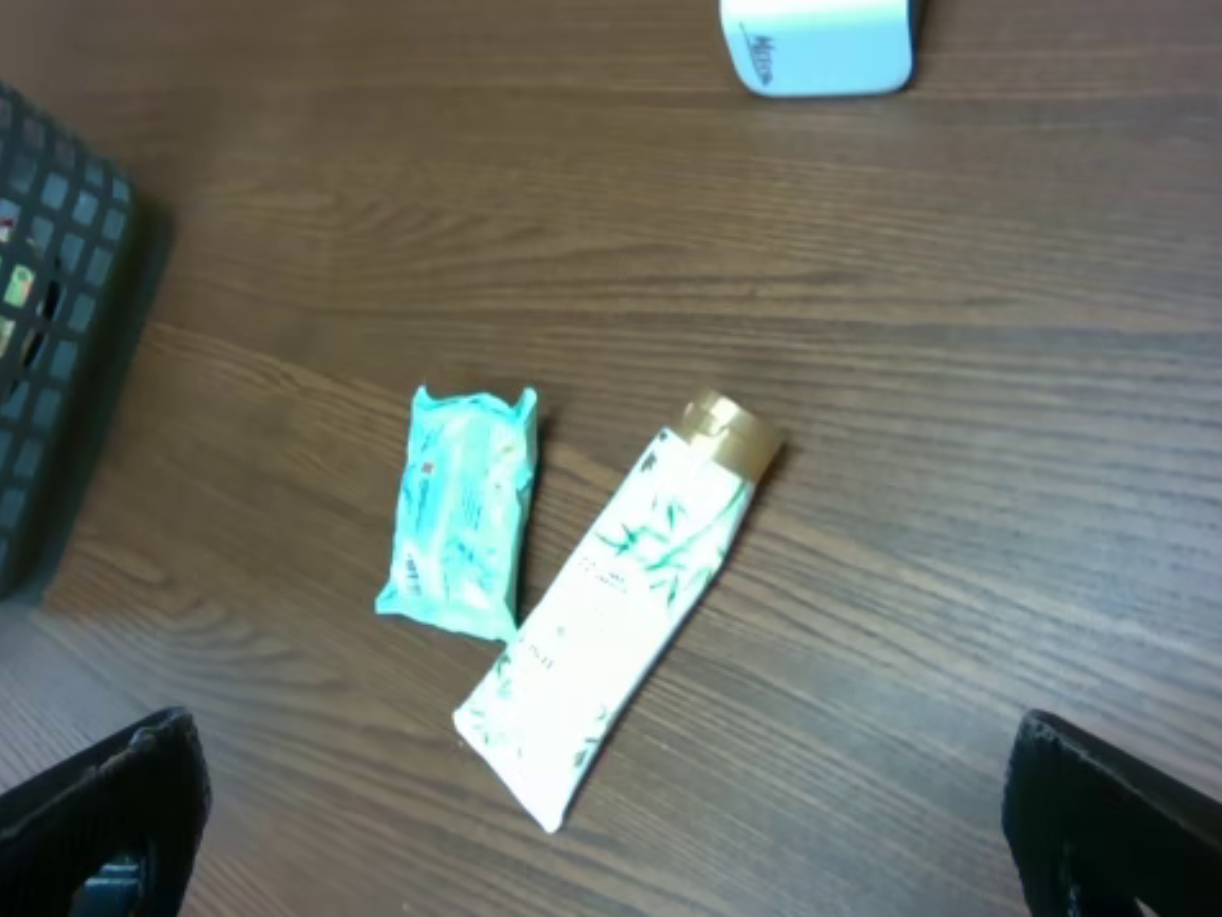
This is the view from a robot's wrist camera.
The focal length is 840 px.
Checking the gold cap at (725,432) against the teal packet at (473,443), the farther from the camera turns out to be the teal packet.
Physically, the teal packet at (473,443) is about 12.1 cm in length.
In camera coordinates, the white bottle at (817,42) has a depth of 39.4 cm.
